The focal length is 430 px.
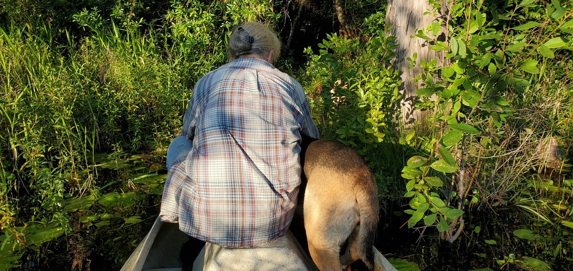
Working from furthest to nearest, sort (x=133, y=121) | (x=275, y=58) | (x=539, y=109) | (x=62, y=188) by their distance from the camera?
(x=133, y=121) > (x=539, y=109) > (x=62, y=188) > (x=275, y=58)

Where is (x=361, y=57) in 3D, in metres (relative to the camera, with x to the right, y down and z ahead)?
(0.82, -0.84, 4.68)

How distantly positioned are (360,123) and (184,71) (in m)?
3.57

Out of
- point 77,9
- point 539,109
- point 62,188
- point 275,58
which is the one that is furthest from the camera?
point 77,9

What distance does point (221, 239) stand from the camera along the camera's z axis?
8.90ft

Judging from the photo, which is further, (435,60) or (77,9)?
(77,9)

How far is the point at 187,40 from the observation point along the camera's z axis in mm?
7398

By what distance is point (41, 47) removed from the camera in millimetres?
6047

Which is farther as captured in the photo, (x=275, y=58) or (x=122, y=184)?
(x=122, y=184)

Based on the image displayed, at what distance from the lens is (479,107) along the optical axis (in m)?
3.34

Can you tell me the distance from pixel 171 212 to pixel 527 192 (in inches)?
154

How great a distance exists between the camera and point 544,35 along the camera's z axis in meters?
4.85

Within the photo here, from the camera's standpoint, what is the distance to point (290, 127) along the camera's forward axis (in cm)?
284

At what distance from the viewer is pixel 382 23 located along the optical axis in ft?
24.3

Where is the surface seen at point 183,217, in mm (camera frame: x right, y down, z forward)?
(-668, 530, 2797)

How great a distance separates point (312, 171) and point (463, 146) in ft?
5.12

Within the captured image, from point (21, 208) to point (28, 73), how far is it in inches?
72.6

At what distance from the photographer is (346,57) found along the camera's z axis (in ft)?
15.9

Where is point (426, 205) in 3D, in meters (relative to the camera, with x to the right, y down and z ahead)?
(1.02, 0.51, 3.14)

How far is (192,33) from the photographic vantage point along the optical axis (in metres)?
7.64

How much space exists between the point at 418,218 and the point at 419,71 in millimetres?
2221

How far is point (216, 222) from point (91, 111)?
3.51 m

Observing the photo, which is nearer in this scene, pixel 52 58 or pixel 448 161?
pixel 448 161
